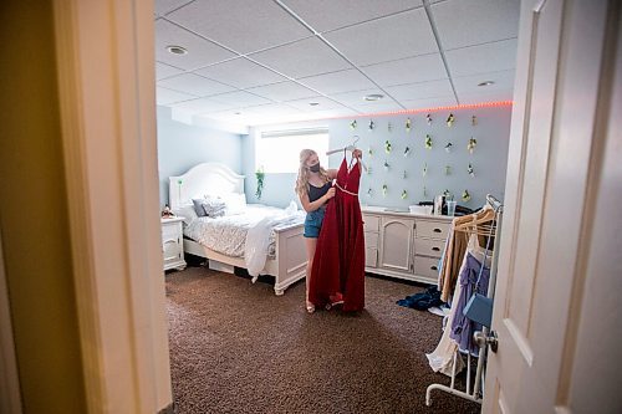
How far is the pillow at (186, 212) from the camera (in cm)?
403.9
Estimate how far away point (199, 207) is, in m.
4.066
